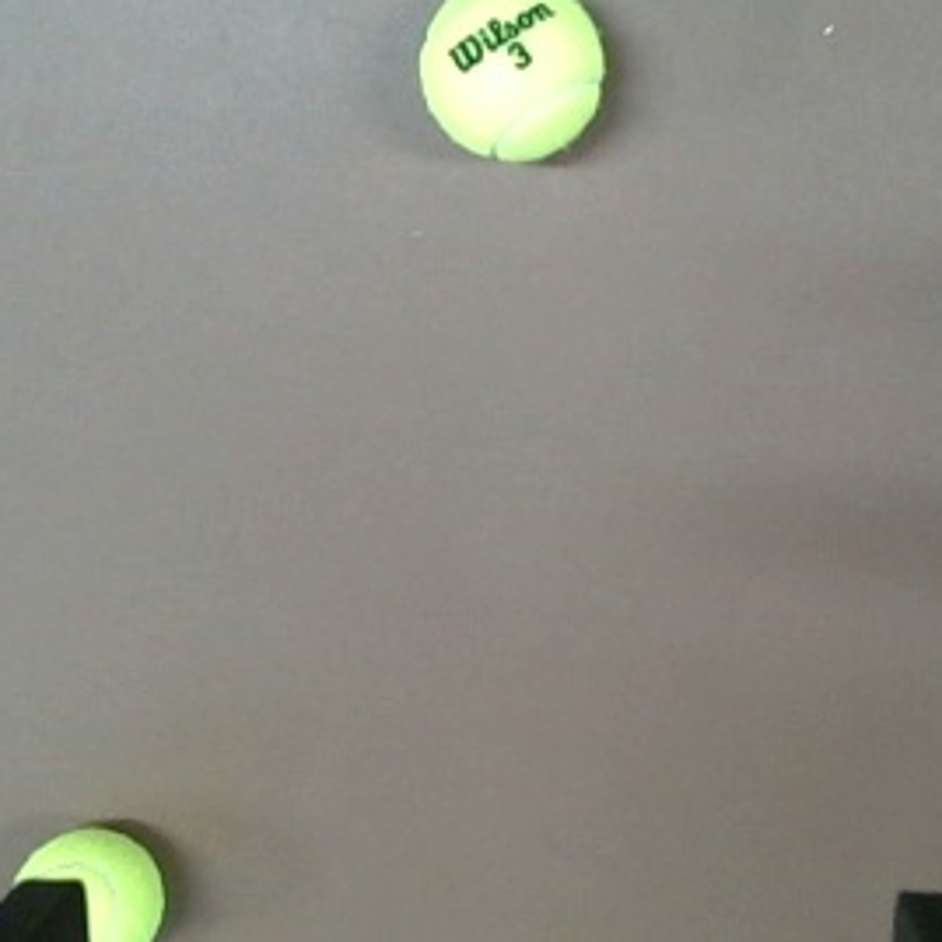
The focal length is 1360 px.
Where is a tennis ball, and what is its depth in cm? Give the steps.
Position in the image: (509, 57)
Endpoints: (429, 39), (602, 96)
Size in pixels = sqrt((602 - 429)^2 + (96 - 39)^2) = 182 px
Physical size: about 6.6 cm
Depth = focal length * physical size / size in pixels = 1360 * 6.6 / 182 = 49.3 cm
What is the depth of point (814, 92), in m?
0.537
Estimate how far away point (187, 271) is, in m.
0.574
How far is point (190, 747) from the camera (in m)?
0.631
